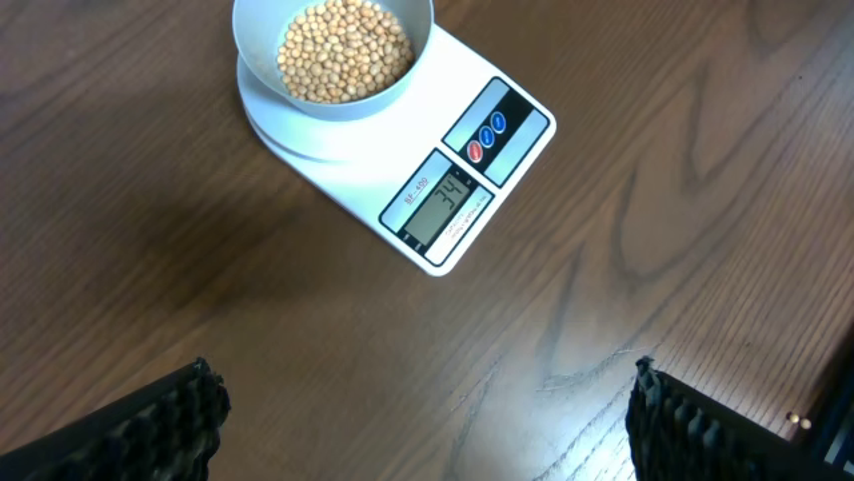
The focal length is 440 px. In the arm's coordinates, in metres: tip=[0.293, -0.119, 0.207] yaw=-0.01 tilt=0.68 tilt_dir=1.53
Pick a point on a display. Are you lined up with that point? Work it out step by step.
Display: at (441, 206)
Spot straight below the gripper: (421, 355)
Error right in the image ≈ 0.012 m
Error up in the image ≈ 0.103 m
Image right, in the arm's axes = (cos(yaw), sin(yaw)) = (cos(-0.01), sin(-0.01)) = (1.000, -0.010)
Image up, in the arm's axes = (-sin(yaw), cos(yaw)) = (0.010, 1.000)
Move = error right · image right + error up · image up = 0.012 · (1.000, -0.010) + 0.103 · (0.010, 1.000) = (0.013, 0.103) m
Goal = tip + move = (0.293, -0.119) + (0.013, 0.103) = (0.306, -0.016) m
Length of the move = √(0.013² + 0.103²) = 0.104 m
Lined up (within 0.02 m)? 0.104 ≥ 0.02, so no
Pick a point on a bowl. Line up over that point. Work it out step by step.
Bowl: at (259, 46)
Spot straight below the gripper: (421, 355)
Error right in the image ≈ -0.106 m
Error up in the image ≈ 0.192 m
Image right, in the arm's axes = (cos(yaw), sin(yaw)) = (cos(-0.01), sin(-0.01)) = (1.000, -0.010)
Image up, in the arm's axes = (-sin(yaw), cos(yaw)) = (0.010, 1.000)
Move = error right · image right + error up · image up = -0.106 · (1.000, -0.010) + 0.192 · (0.010, 1.000) = (-0.104, 0.193) m
Goal = tip + move = (0.293, -0.119) + (-0.104, 0.193) = (0.189, 0.074) m
Length of the move = √((-0.104)² + 0.193²) = 0.219 m
Lined up to begin with (within 0.02 m)? 0.219 ≥ 0.02, so no
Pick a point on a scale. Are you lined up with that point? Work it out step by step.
Scale: at (419, 166)
Spot straight below the gripper: (421, 355)
Error right in the image ≈ -0.003 m
Error up in the image ≈ 0.131 m
Image right, in the arm's axes = (cos(yaw), sin(yaw)) = (cos(-0.01), sin(-0.01)) = (1.000, -0.010)
Image up, in the arm's axes = (-sin(yaw), cos(yaw)) = (0.010, 1.000)
Move = error right · image right + error up · image up = -0.003 · (1.000, -0.010) + 0.131 · (0.010, 1.000) = (-0.002, 0.131) m
Goal = tip + move = (0.293, -0.119) + (-0.002, 0.131) = (0.291, 0.012) m
Length of the move = √((-0.002)² + 0.131²) = 0.131 m
Lined up (within 0.02 m)? 0.131 ≥ 0.02, so no
